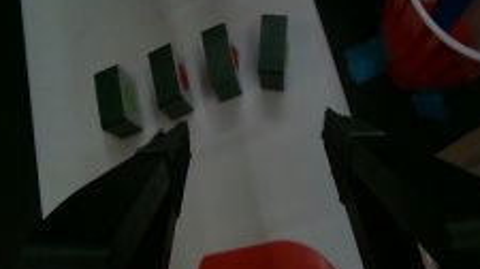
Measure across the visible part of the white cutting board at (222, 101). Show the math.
Actual span ≈ 27.5 cm
Edges: (40, 160), (334, 65)
Span in pixels = √((334 - 40)² + (160 - 65)²) = 309 px
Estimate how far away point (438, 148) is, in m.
0.263
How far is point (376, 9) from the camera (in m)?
0.298
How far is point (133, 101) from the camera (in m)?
0.292
